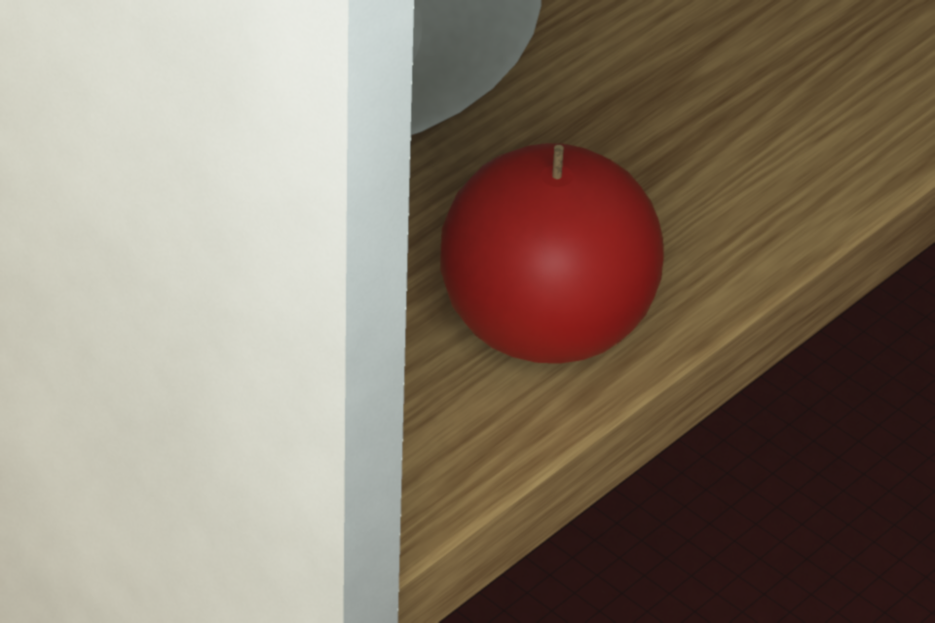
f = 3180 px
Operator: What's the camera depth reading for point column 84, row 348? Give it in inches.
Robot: Point column 84, row 348 sits 32.7 inches from the camera.
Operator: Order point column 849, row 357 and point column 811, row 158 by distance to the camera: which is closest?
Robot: In this photo, of point column 849, row 357 and point column 811, row 158, the one closer to the camera is point column 811, row 158.
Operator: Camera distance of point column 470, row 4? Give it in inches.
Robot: Looking through the camera, point column 470, row 4 is about 39.3 inches away.
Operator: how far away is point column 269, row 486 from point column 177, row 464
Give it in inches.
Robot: Taking depth into account, point column 177, row 464 and point column 269, row 486 are 1.5 inches apart.
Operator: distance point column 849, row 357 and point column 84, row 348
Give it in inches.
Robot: The 3D distance between point column 849, row 357 and point column 84, row 348 comes to 51.3 inches.
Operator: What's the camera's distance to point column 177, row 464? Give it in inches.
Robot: Point column 177, row 464 lies at roughly 32.5 inches from the camera.
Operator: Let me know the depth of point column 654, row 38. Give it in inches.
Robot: The estimated depth of point column 654, row 38 from the camera is 39.7 inches.
